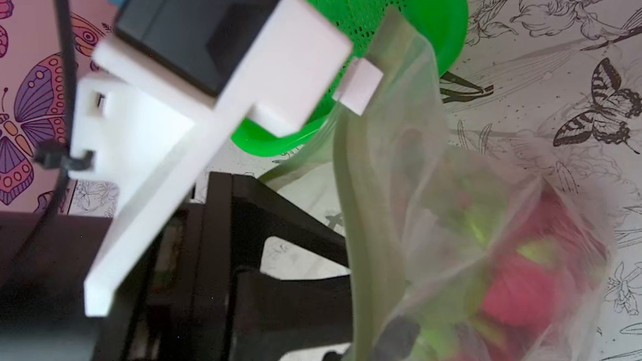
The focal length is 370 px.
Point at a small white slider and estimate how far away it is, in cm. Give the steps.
Pixel: (359, 90)
Edges: (346, 107), (372, 63)
Size in pixels = √((372 - 346)² + (107 - 63)²) = 51 px
Actual size ≈ 1.6 cm
Distance from the camera = focal length × actual size / size in pixels = 370 × 1.6 / 51 = 11.6 cm
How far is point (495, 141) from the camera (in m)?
0.377
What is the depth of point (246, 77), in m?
0.084
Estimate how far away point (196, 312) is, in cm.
9.3
